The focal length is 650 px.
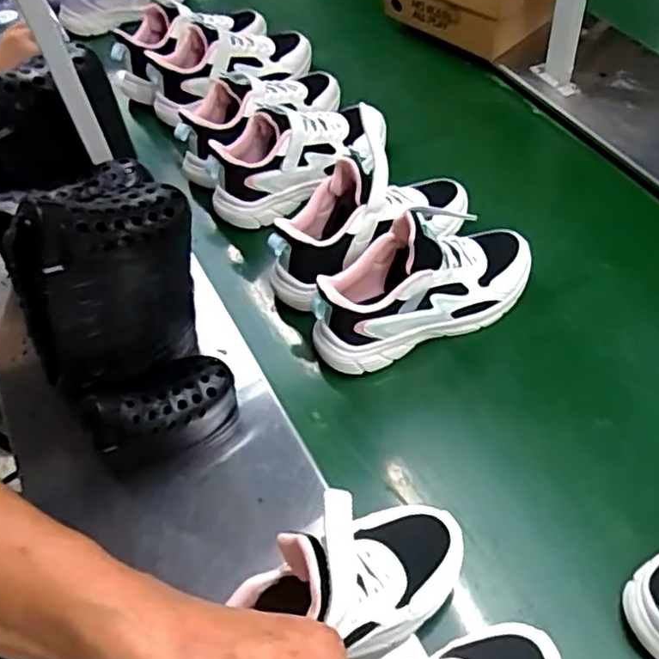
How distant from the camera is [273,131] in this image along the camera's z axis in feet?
2.67

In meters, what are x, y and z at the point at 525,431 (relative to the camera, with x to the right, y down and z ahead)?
(0.203, 0.105, 0.650)

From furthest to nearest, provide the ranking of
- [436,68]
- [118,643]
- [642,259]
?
[436,68] → [642,259] → [118,643]

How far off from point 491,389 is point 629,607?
0.24 metres

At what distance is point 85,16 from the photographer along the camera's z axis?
3.816 ft

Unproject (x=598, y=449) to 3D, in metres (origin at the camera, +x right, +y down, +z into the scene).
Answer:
(0.270, 0.120, 0.626)

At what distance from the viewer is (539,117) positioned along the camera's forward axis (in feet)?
3.10

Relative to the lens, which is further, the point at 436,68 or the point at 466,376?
the point at 436,68

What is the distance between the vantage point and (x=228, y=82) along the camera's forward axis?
2.800ft

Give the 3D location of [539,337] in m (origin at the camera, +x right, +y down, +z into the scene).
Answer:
(0.238, 0.009, 0.708)

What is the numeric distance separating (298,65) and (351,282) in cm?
52.5

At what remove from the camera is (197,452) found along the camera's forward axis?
25.46 inches

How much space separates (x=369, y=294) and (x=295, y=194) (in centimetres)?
20.4

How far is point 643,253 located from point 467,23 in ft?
1.55

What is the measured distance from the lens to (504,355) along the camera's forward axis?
2.300 feet

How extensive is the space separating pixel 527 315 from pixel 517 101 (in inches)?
16.57

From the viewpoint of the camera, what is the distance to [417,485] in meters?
0.63

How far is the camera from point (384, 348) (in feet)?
2.23

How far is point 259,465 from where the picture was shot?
626 mm

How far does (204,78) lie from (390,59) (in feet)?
1.22

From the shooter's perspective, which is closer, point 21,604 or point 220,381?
point 21,604

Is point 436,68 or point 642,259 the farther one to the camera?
point 436,68

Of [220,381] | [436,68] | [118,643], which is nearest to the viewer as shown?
[118,643]
